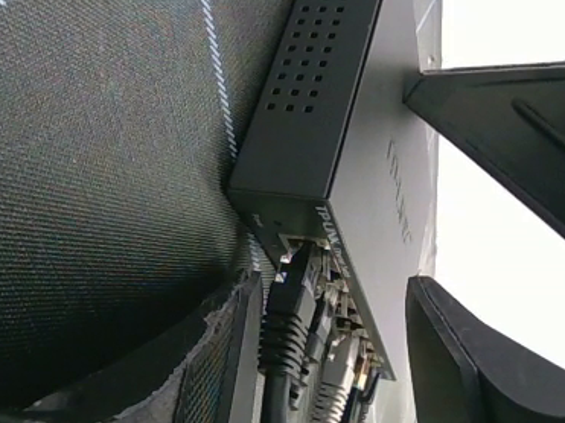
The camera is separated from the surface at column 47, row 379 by 94 mm.
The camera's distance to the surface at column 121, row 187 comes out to 105 mm.
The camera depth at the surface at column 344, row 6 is 163 mm.
